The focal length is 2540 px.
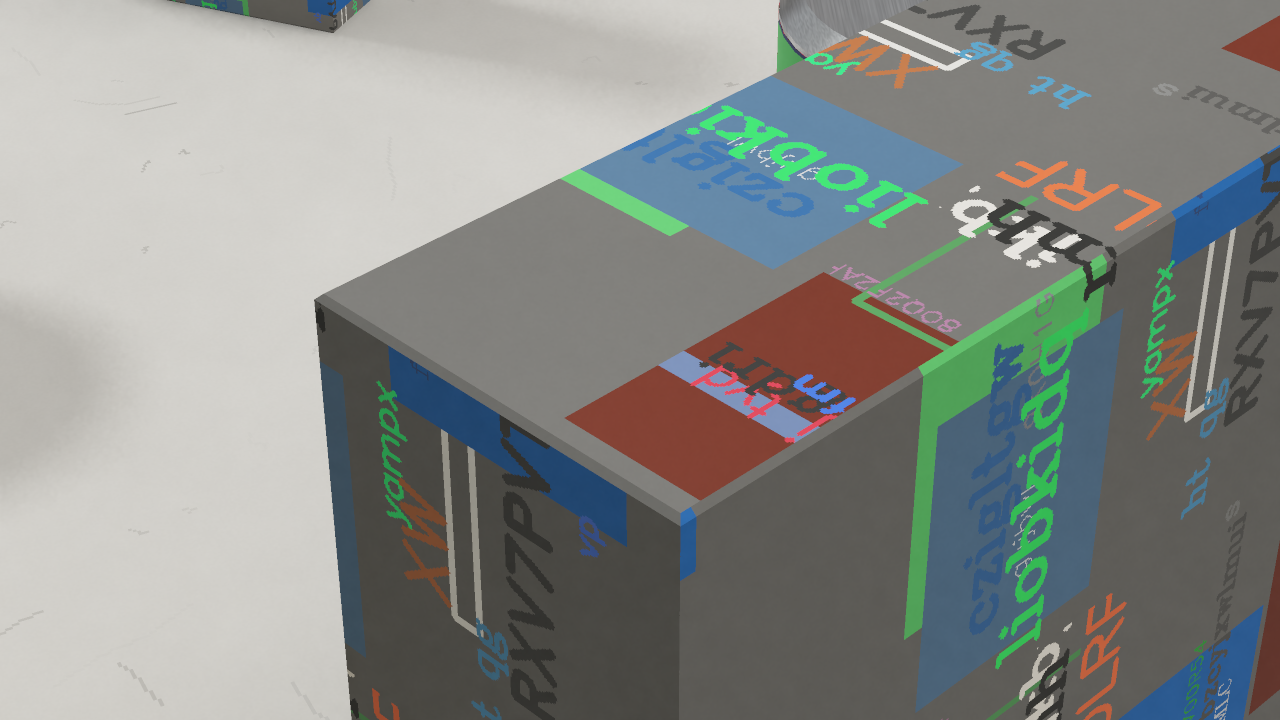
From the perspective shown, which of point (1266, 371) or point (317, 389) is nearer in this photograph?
point (1266, 371)

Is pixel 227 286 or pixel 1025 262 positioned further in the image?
pixel 227 286

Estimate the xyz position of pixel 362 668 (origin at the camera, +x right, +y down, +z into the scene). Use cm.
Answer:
(-3.4, 3.8, 31.3)

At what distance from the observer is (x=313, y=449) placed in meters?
0.539

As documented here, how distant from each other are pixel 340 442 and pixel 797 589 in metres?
0.058

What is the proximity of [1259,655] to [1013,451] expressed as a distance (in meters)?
0.098

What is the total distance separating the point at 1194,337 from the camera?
0.315m

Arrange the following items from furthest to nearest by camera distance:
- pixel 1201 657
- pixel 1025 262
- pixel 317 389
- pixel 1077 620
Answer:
pixel 317 389, pixel 1201 657, pixel 1077 620, pixel 1025 262

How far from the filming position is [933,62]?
12.99 inches

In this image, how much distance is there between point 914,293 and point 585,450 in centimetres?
4.7

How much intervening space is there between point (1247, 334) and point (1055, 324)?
48mm

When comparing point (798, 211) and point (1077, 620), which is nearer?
point (798, 211)

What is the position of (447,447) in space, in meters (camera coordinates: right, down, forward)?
(-0.021, 0.010, 0.277)

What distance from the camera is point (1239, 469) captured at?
34.1 centimetres

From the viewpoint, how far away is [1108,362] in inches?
11.87

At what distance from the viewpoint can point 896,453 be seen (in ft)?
0.902

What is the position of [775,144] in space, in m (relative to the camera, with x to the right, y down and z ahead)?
(0.017, -0.026, 0.312)

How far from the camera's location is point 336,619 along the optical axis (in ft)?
1.617

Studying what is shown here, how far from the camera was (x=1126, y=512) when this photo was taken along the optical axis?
32.2 centimetres

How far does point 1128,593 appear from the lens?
13.06 inches

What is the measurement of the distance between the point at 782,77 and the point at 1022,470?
0.063 meters

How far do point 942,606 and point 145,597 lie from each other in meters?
0.242

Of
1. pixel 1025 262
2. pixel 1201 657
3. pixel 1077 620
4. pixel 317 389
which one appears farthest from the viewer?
pixel 317 389
